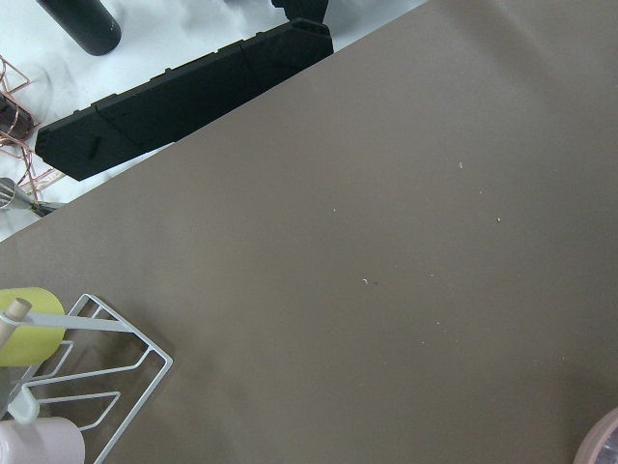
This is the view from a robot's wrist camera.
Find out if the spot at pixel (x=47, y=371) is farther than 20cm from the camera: yes
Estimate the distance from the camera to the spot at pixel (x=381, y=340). 46.0cm
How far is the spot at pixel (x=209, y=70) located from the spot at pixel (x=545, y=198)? 40.0cm
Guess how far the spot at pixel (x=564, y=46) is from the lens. 51.0cm
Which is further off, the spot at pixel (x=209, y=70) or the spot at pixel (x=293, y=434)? the spot at pixel (x=209, y=70)
